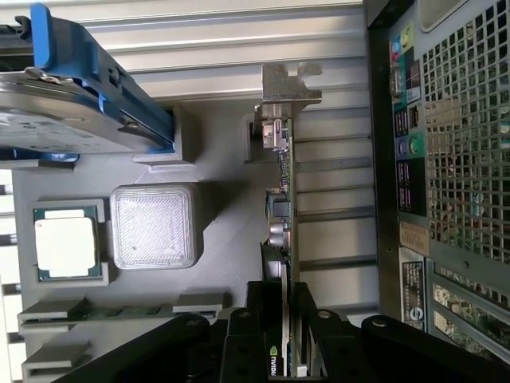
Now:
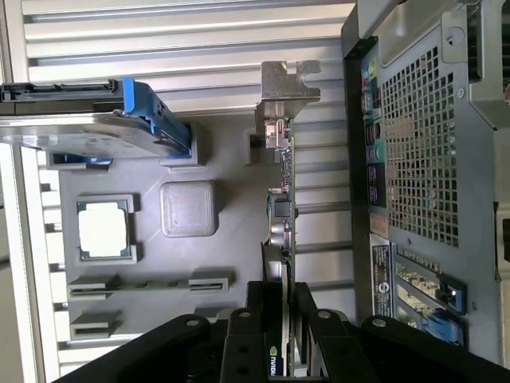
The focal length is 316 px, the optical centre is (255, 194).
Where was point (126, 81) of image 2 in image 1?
[36, 12]
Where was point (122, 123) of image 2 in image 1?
[54, 94]
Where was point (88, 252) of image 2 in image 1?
[47, 271]
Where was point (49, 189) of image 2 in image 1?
[4, 192]
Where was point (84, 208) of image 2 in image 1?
[43, 217]
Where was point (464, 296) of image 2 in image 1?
out of view
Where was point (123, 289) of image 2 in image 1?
[91, 319]
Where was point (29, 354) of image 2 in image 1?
out of view
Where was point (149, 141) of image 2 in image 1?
[111, 128]
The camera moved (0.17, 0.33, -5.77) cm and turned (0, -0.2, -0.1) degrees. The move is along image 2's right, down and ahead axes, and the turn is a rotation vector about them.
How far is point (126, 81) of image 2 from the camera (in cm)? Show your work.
Match in image 1: (36, 12)
Lens distortion: small
Without the rotation = (36, 12) rotated by (0, 0.2, 0.1) degrees = (38, 12)
Parallax in x = 38 - 126 = -88 px
Pixels from centre = 38 - 255 = -217 px
Depth = (focal length * move right - pixels from centre * move ahead) / parallax = (316 * 0.17 - (-217) * (-5.77)) / (-88) = (53.72 - 1252.09) / (-88) = -1198.37 / (-88) = 13.6 cm
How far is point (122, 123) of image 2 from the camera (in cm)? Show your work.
Match in image 1: (54, 94)
Lens distortion: small
Without the rotation = (54, 94) rotated by (0, 0.2, 0.1) degrees = (56, 94)
Parallax in x = 56 - 122 = -66 px
Pixels from centre = 56 - 255 = -199 px
Depth = (focal length * move right - pixels from centre * move ahead) / parallax = (316 * 0.17 - (-199) * (-5.77)) / (-66) = (53.72 - 1148.23) / (-66) = -1094.51 / (-66) = 16.6 cm
